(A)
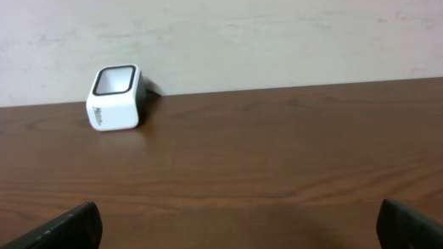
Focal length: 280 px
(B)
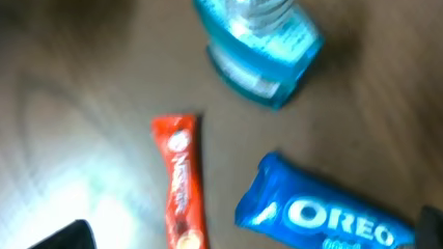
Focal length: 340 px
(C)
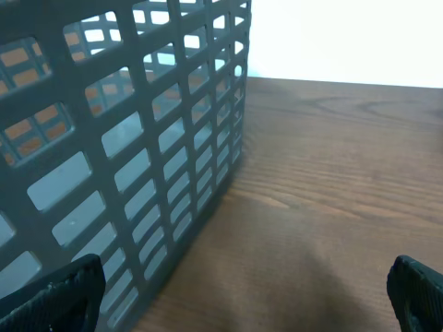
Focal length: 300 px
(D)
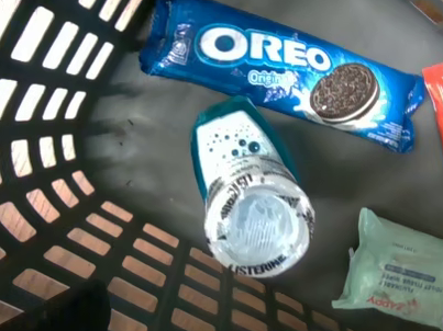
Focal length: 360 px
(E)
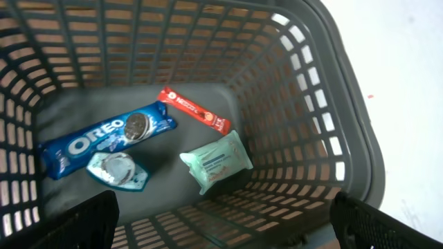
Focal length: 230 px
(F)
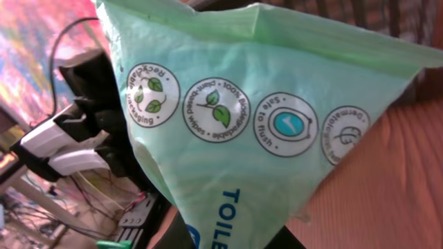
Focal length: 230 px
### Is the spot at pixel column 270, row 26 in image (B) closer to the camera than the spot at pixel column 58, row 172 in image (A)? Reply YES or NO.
YES

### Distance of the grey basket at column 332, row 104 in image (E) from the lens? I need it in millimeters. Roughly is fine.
307 millimeters

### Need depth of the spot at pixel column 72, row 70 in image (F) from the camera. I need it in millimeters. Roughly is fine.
285 millimeters

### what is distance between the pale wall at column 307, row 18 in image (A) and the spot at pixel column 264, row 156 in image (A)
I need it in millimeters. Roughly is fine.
316 millimeters

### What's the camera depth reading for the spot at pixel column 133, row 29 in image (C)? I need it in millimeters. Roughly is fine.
132 millimeters

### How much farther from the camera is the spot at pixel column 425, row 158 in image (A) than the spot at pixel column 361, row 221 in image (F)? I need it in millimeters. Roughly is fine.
103 millimeters

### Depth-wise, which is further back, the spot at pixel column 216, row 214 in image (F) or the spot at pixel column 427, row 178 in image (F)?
the spot at pixel column 427, row 178 in image (F)

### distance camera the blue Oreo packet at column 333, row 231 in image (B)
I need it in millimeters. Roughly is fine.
252 millimeters

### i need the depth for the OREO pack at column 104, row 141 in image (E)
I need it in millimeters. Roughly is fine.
354 millimeters

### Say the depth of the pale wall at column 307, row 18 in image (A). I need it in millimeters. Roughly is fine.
544 millimeters

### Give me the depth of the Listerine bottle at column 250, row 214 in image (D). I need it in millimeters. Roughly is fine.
98 millimeters

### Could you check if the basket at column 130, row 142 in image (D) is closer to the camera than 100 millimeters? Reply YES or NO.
NO

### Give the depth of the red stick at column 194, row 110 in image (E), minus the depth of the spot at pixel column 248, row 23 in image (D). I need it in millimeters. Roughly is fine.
214 millimeters

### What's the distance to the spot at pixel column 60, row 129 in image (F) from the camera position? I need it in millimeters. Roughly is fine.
363 millimeters

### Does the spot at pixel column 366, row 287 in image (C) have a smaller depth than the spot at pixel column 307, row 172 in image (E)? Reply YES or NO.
YES

